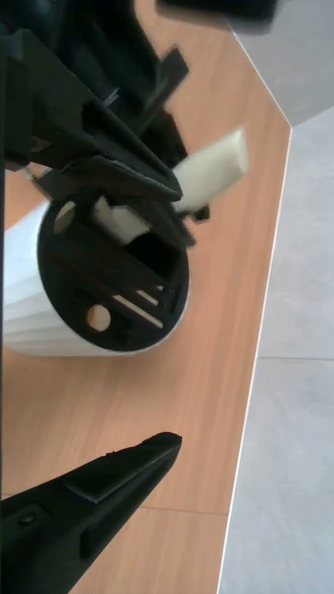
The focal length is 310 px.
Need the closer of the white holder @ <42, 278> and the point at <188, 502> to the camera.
The white holder @ <42, 278> is nearer.
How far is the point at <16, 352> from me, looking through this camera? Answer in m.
Approximately 0.395 metres.
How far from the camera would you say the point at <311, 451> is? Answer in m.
Around 0.545 metres.
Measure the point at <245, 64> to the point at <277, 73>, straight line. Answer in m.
Around 0.098 metres, point to point.
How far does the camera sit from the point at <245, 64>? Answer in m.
The depth is 0.895 metres.
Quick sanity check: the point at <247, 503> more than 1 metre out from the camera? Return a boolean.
false
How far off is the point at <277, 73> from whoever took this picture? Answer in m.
Its depth is about 0.886 metres.
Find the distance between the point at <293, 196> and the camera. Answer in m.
It's roughly 0.872 metres from the lens.
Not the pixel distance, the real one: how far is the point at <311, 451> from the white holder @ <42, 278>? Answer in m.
Around 0.551 metres.
